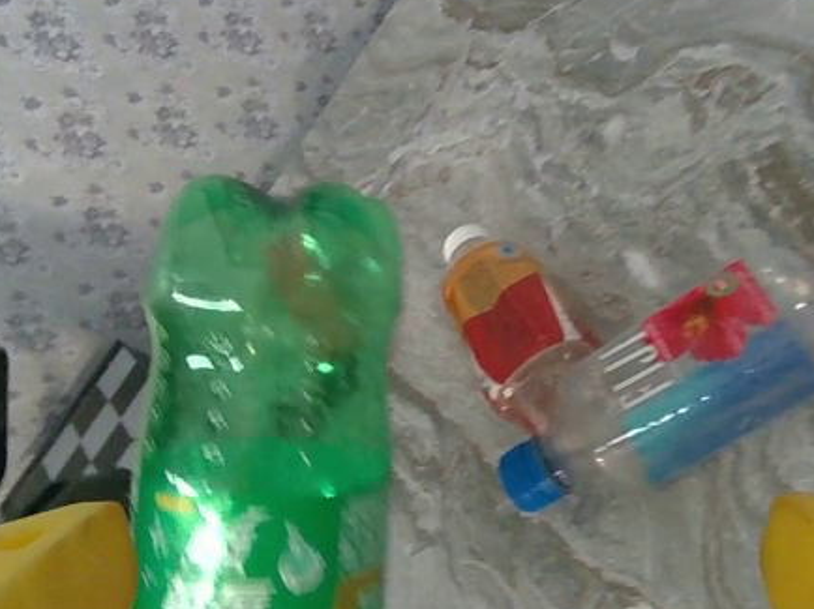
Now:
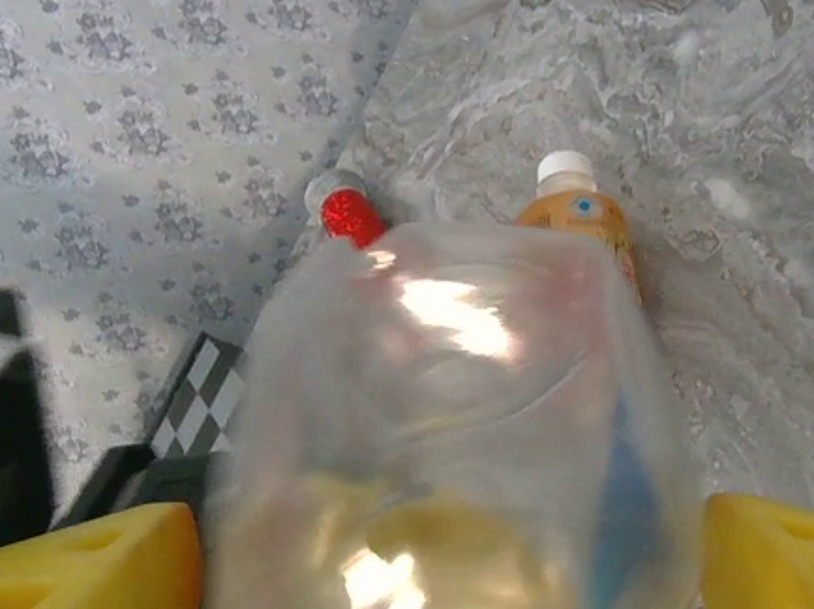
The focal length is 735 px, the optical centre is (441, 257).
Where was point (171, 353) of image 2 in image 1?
[81, 357]
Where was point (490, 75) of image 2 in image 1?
[432, 125]
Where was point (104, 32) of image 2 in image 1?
[53, 32]
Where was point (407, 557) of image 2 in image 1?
moved
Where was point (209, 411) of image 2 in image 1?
[120, 420]
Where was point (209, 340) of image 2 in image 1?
[124, 348]
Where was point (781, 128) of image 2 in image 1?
[690, 212]
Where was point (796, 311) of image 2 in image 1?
hidden
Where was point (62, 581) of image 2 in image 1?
on the gripper
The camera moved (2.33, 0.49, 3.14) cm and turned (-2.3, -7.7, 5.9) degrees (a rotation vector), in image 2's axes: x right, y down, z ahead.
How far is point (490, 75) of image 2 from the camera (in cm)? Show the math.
In image 1: (432, 125)
Lens distortion: small
Without the rotation = (432, 125) rotated by (2.3, 7.7, -5.9) degrees = (516, 90)
Parallax in x = 516 - 490 = 26 px
Pixels from centre = 516 - 441 = 75 px
Depth = (focal length × move right - pixels from centre × move ahead) / parallax = (735 × 2.33 - 75 × 3.14) / 26 = (1712.55 - 235.5) / 26 = 1477.05 / 26 = 56.8 cm
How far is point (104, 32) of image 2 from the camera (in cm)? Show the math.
In image 1: (53, 32)
Lens distortion: small
Without the rotation = (53, 32) rotated by (2.3, 7.7, -5.9) degrees = (147, 48)
Parallax in x = 147 - 104 = 43 px
Pixels from centre = 147 - 441 = -294 px
Depth = (focal length × move right - pixels from centre × move ahead) / parallax = (735 × 2.33 - (-294) × 3.14) / 43 = (1712.55 - (-923.16)) / 43 = 2635.71 / 43 = 61.3 cm
